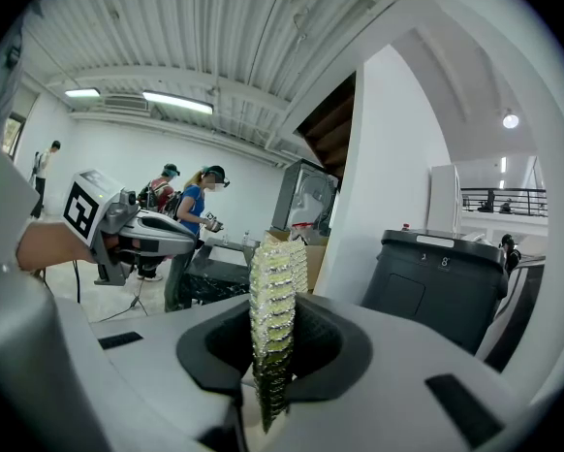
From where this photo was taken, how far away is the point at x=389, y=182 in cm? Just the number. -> 87.8
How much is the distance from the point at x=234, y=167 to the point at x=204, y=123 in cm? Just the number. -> 126.3
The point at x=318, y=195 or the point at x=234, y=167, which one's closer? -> point at x=318, y=195
